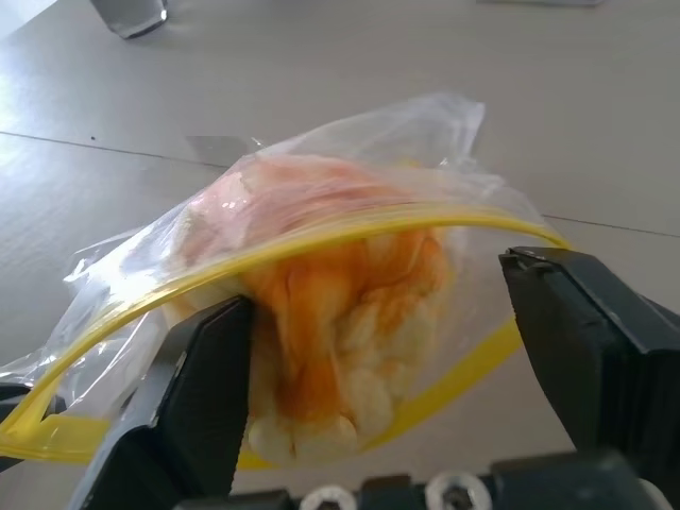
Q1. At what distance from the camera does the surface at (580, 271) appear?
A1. 2.8 inches

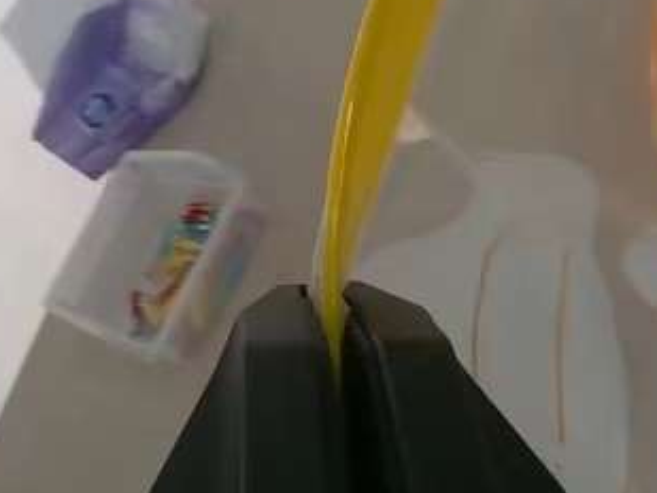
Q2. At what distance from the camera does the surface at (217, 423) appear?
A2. 2.8 inches

